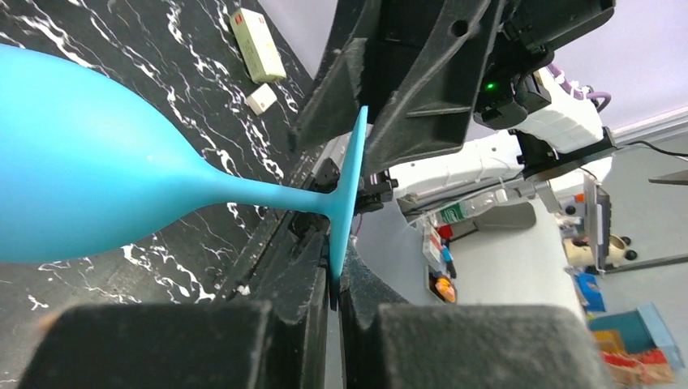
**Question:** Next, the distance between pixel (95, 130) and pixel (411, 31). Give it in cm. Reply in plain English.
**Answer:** I'd say 16.2cm.

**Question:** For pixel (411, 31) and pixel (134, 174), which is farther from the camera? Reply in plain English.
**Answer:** That's pixel (411, 31).

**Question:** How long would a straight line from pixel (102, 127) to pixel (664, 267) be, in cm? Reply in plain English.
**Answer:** Roughly 318.2cm.

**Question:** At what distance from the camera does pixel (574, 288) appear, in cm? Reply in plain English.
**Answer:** 238.2cm.

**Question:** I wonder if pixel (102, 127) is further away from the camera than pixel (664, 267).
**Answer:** Nope.

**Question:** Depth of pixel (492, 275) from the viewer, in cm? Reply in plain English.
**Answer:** I'd say 271.3cm.

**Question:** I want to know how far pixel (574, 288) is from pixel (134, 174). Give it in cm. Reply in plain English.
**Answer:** Just about 289.8cm.

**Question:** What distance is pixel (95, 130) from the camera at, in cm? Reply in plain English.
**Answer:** It's about 10.9cm away.

